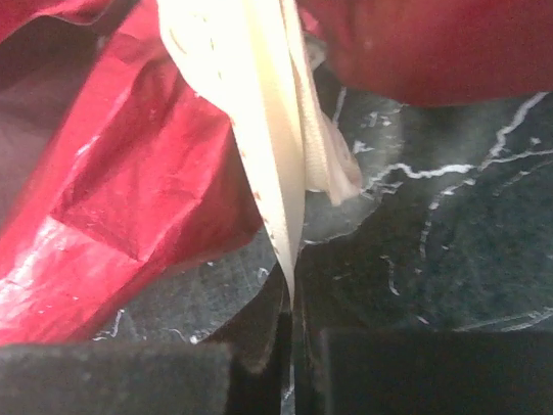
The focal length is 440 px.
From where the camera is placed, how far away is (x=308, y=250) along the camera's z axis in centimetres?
15.3

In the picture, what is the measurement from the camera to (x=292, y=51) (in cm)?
8.8

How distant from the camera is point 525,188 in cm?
11.2

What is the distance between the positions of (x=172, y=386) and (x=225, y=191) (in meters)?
0.069

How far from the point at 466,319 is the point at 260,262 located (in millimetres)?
74

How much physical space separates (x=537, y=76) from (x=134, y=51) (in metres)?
0.072

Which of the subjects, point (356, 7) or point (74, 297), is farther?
point (74, 297)

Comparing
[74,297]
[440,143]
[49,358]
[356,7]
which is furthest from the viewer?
[440,143]

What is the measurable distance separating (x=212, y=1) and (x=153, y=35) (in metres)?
0.017

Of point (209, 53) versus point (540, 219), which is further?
point (540, 219)

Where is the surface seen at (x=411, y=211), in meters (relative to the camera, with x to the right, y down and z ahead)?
(0.040, 0.001, 0.130)

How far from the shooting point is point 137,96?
89 mm

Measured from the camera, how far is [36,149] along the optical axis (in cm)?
9.9

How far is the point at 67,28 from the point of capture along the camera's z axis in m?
0.095

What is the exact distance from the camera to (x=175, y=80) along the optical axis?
3.64 inches

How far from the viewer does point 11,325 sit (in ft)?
0.312

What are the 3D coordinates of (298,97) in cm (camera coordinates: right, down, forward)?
(0.5, -2.3, 9.5)

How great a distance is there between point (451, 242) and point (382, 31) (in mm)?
77

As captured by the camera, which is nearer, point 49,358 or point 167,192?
point 49,358

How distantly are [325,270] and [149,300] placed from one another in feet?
0.306

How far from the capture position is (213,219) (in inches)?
3.94

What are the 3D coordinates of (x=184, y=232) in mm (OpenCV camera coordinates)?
(-19, 5, 96)

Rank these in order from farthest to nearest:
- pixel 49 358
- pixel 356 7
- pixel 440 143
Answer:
pixel 440 143
pixel 356 7
pixel 49 358
